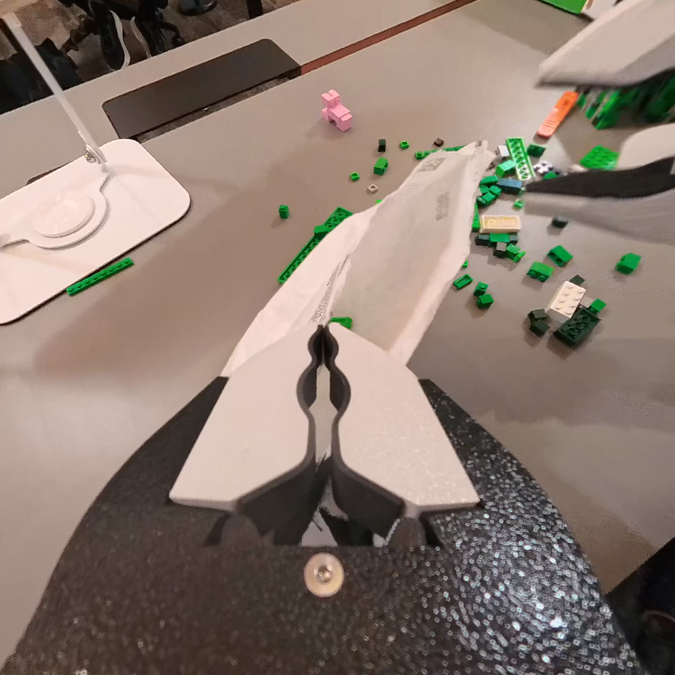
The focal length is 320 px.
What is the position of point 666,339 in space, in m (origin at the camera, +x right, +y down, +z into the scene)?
(0.254, 0.002, 0.267)

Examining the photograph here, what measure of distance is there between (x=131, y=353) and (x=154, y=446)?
9.44 inches

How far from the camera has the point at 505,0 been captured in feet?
1.653

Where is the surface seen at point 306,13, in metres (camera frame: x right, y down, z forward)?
(-0.050, -0.491, 0.512)

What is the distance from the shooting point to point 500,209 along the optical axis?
33.1 cm

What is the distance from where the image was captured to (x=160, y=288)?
11.70 inches

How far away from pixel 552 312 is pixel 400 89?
1.109ft

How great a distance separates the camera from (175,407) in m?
0.248

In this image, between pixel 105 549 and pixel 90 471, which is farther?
pixel 90 471

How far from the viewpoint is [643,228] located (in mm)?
121

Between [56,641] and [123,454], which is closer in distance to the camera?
[56,641]

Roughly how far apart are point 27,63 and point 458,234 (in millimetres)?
2062

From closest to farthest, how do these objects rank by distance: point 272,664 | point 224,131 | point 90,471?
point 272,664, point 90,471, point 224,131

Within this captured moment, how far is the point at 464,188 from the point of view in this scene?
138mm

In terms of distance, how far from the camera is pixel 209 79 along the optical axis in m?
0.444

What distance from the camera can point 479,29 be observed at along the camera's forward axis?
1.558 feet

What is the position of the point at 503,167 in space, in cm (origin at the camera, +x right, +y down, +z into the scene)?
(16.5, -17.0, 34.4)

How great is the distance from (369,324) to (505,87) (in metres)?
0.445

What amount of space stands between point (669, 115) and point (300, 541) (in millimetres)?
539

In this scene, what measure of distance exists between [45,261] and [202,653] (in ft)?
1.317

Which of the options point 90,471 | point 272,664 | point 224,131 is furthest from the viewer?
point 224,131

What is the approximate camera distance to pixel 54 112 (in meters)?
0.422

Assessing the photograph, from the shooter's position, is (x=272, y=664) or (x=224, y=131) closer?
(x=272, y=664)
